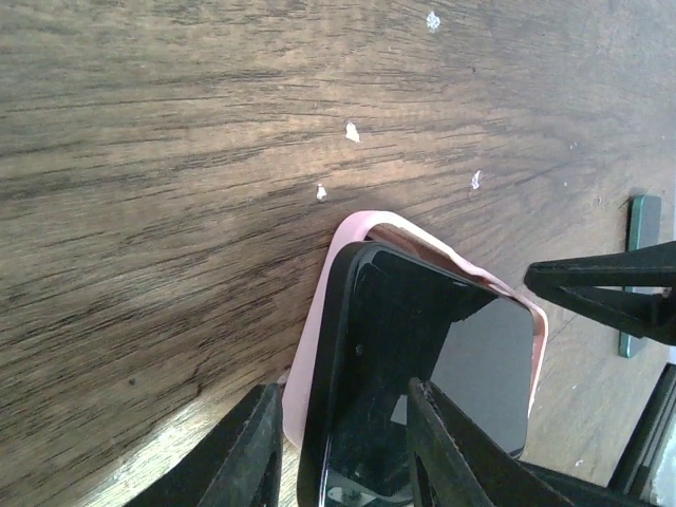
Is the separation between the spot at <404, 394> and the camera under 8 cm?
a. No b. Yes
a
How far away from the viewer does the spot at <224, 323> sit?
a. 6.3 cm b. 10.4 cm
b
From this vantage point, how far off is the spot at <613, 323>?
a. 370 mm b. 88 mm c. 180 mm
c
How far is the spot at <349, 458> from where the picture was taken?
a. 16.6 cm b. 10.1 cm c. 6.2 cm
b
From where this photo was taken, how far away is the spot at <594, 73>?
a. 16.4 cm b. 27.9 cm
b
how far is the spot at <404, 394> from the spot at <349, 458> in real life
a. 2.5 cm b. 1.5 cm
a
